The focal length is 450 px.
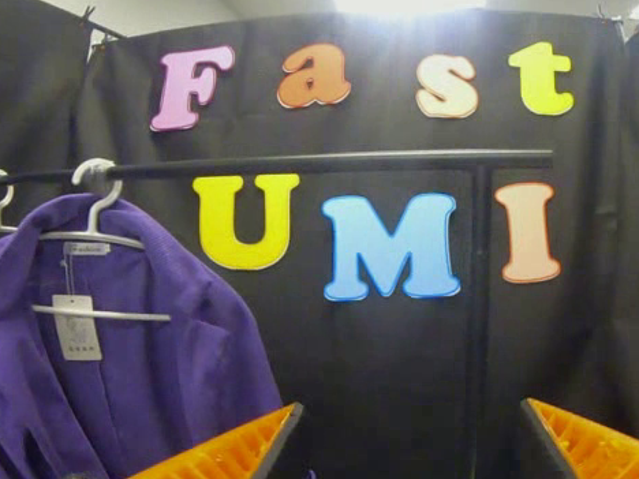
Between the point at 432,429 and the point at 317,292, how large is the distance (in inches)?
24.58

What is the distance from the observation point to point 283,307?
4.476 feet

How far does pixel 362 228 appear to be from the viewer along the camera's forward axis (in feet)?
4.393

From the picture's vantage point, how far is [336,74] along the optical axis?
4.545ft

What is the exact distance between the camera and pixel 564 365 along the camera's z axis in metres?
1.169

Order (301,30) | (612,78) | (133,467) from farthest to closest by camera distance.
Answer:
1. (301,30)
2. (612,78)
3. (133,467)

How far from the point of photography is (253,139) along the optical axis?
1.446m

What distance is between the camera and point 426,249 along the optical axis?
1.292 metres

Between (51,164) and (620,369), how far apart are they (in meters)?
1.966

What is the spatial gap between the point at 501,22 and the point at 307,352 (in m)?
1.425

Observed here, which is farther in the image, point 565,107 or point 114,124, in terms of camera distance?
point 114,124

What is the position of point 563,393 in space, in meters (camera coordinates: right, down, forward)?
(0.749, 0.587, 1.170)

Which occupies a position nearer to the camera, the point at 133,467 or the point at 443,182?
the point at 133,467

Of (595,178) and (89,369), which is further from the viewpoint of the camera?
(595,178)

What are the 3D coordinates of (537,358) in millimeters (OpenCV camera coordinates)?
(650, 433, 1185)

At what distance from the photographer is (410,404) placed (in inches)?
50.05

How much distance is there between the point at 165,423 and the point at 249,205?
1032 millimetres

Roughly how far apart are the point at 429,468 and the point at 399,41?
1662 mm

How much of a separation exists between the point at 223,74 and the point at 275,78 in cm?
20.3

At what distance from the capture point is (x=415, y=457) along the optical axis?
1.273m

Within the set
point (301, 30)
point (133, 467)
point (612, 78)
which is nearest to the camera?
point (133, 467)

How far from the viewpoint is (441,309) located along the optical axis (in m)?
1.254

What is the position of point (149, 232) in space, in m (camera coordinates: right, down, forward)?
(-0.186, -0.006, 0.452)
